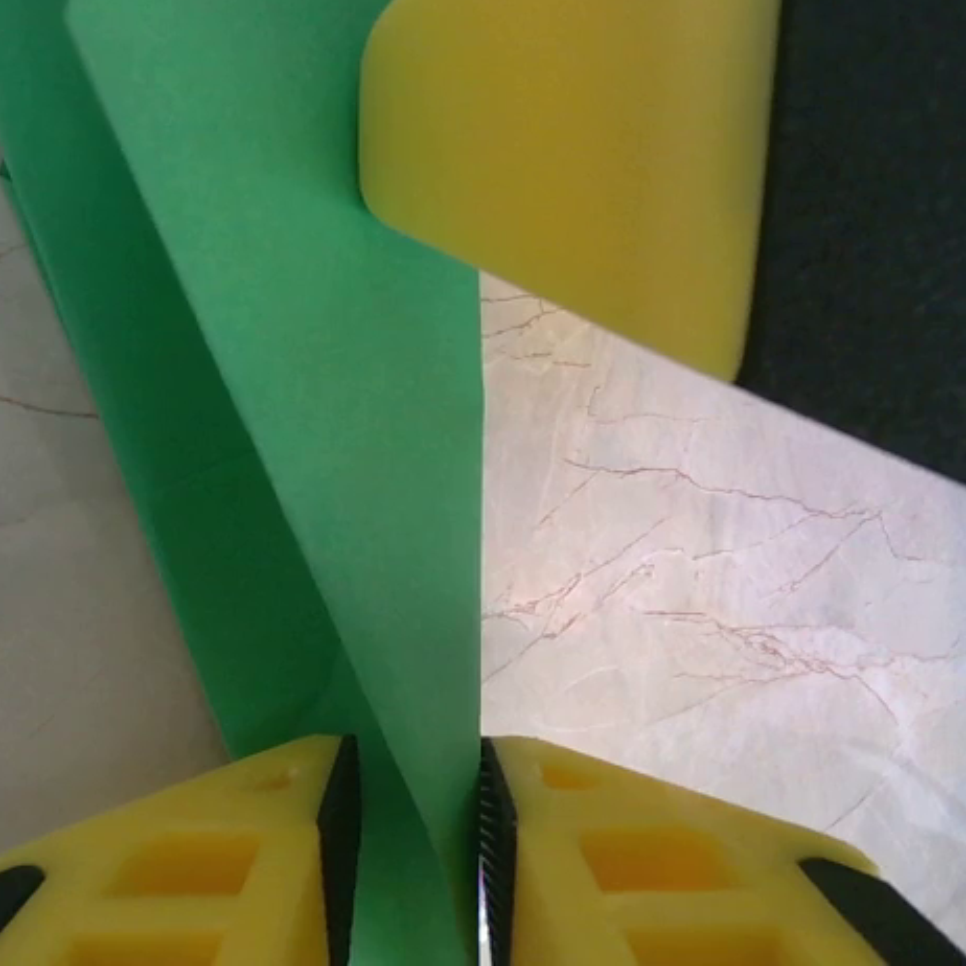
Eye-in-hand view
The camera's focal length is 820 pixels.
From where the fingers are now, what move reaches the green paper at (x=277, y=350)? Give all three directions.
That's 0.011 meters left, 0.053 meters up and 0.008 meters back.
